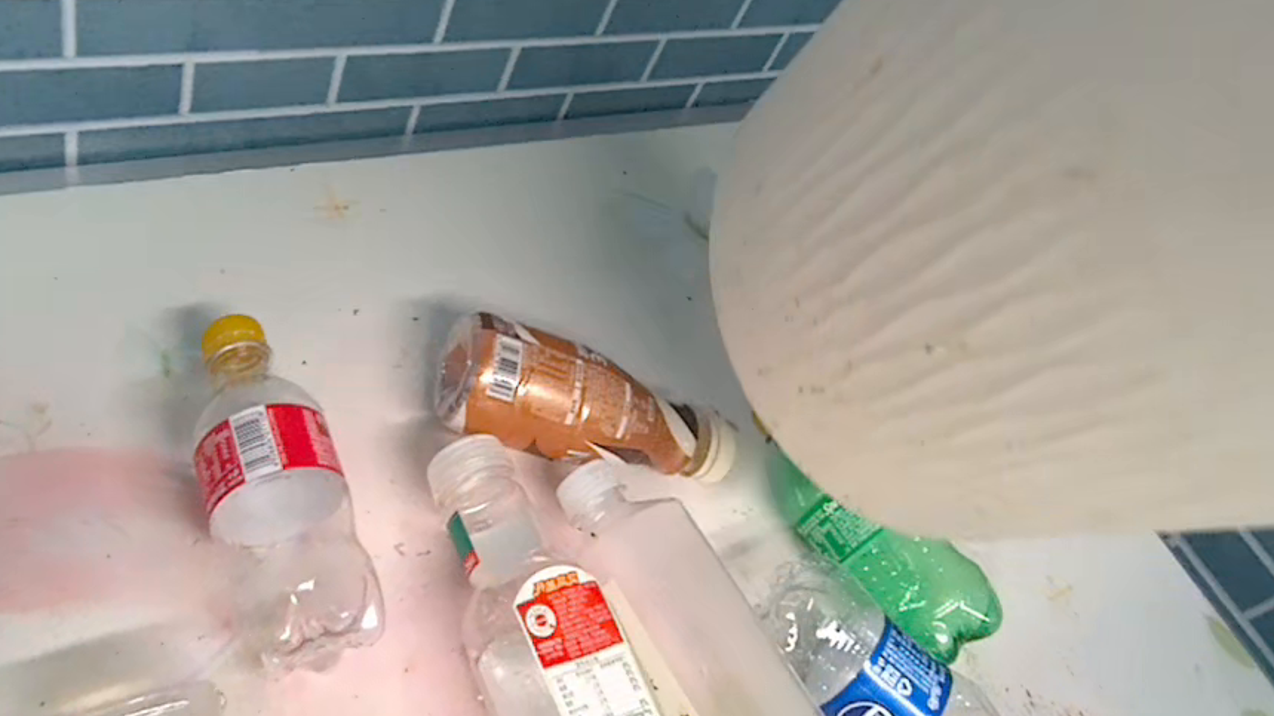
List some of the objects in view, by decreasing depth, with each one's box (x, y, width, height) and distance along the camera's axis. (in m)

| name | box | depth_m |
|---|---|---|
| green plastic bottle | [767, 439, 234, 225] | 0.503 |
| brown plastic bottle | [435, 311, 301, 171] | 0.479 |
| clear plastic bottle | [194, 314, 189, 352] | 0.420 |

